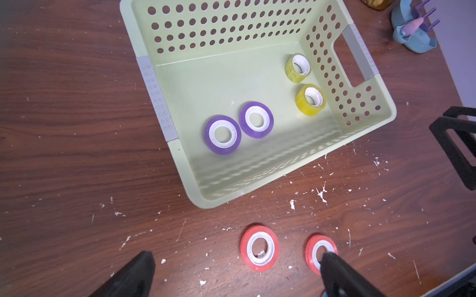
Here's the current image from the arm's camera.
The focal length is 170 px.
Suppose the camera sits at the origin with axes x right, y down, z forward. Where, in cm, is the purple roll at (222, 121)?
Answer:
-2.4, -5.2, 24.7
